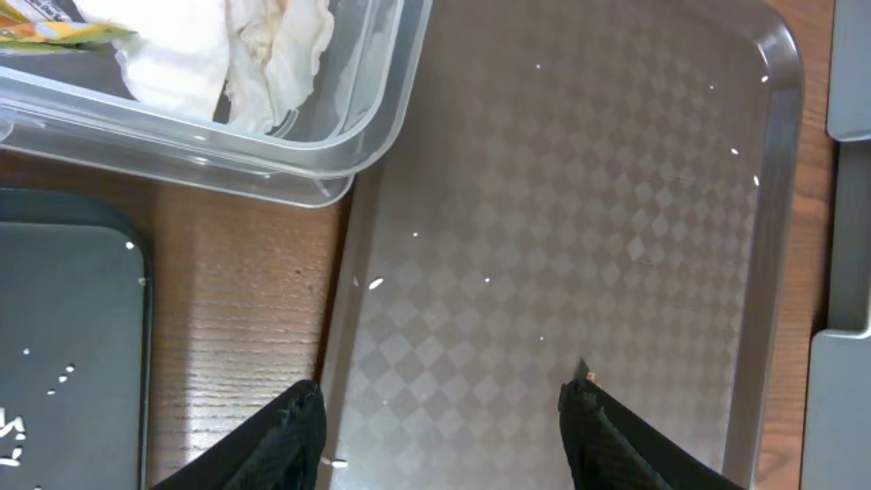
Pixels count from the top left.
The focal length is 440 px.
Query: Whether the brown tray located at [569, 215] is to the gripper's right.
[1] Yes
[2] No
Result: 1
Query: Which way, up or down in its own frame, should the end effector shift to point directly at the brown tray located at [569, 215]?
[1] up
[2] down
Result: 2
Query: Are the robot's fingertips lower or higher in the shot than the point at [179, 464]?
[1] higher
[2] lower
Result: 1
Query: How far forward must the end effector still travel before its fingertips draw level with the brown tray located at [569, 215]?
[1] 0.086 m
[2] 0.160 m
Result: 2
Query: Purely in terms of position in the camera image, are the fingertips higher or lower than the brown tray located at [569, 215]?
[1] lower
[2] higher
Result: 1
